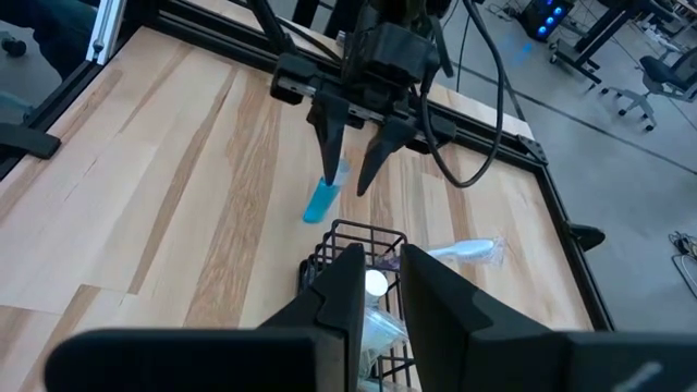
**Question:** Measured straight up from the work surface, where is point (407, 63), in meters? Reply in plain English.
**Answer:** It's 0.21 m up.

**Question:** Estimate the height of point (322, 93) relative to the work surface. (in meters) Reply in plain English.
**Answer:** Its height is 0.16 m.

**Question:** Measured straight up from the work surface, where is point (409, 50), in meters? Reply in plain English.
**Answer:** It's 0.22 m up.

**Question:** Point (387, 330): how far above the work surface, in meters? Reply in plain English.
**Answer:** Its height is 0.19 m.

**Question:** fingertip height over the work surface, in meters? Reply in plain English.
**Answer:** The tips are 0.25 m up.

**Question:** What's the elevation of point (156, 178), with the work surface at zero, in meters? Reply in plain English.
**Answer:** It's 0.00 m up.

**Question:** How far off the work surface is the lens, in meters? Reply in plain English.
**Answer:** The camera is at 0.34 m.

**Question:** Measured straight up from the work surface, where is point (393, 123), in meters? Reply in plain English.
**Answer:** Its height is 0.16 m.

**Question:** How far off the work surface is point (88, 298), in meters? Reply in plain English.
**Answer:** It's 0.00 m up.

